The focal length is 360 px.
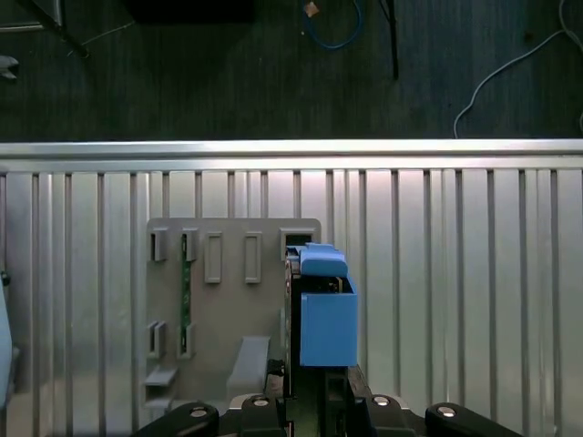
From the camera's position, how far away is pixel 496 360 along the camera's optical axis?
437 mm

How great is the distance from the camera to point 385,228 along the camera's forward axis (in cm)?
43.8

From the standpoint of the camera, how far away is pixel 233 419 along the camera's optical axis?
104 millimetres

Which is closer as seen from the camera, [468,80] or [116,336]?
[116,336]

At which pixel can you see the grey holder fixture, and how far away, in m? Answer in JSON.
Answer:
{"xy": [229, 274], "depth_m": 0.424}

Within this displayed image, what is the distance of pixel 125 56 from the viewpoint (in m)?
1.27

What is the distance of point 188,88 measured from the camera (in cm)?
126.6

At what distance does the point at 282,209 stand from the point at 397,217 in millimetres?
140

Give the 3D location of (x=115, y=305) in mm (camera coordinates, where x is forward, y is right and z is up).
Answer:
(430, -212, -100)

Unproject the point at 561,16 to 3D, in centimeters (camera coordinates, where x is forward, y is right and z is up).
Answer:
(129.5, 97.8, 74.6)

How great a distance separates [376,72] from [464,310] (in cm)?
105.5

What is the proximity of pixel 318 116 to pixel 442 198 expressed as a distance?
2.943 ft

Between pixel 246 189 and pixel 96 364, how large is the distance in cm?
27.8

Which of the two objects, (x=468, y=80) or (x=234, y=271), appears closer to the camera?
(x=234, y=271)

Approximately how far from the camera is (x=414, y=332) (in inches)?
17.15

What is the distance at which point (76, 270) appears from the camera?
1.410 ft

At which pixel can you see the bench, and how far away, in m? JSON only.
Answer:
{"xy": [455, 274], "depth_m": 0.438}

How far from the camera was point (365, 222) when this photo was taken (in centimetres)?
43.7
